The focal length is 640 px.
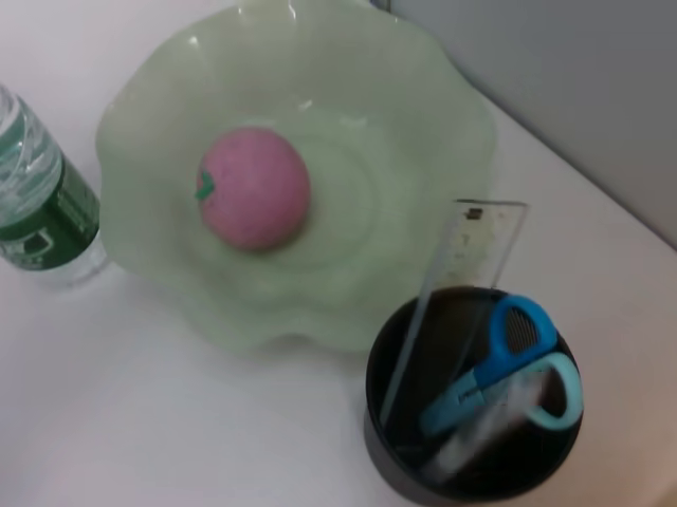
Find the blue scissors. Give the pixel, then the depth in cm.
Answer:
(508, 350), 26.3 cm

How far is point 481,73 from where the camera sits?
419 millimetres

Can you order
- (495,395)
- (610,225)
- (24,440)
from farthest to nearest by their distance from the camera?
(610,225) > (24,440) > (495,395)

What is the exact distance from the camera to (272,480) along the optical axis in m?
0.330

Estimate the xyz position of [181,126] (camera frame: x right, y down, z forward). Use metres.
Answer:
(-0.098, -0.077, 0.382)

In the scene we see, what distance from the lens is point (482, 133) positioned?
1.161 ft

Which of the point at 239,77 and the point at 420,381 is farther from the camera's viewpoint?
the point at 239,77

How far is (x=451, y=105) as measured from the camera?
0.367 meters

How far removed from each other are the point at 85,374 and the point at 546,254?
0.271m

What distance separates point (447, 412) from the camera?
0.986ft

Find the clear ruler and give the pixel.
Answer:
[460, 259]

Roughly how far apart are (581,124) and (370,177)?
12.7 cm

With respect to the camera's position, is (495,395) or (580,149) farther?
(580,149)

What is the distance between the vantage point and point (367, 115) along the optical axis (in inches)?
15.94

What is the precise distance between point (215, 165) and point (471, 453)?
19.3 centimetres

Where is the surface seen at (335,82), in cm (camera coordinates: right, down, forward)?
(-0.6, -10.8, 40.2)

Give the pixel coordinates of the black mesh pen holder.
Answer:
[397, 465]

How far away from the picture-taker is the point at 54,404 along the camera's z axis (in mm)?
346

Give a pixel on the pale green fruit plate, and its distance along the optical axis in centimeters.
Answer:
[423,117], 38.2 centimeters

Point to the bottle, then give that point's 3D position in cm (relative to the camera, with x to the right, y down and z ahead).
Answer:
[37,202], at (-14.3, -2.5, 30.1)

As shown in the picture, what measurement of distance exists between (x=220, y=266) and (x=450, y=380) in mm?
148

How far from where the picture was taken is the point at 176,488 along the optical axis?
1.079ft

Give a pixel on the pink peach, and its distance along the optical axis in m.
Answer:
[255, 189], 0.335 m
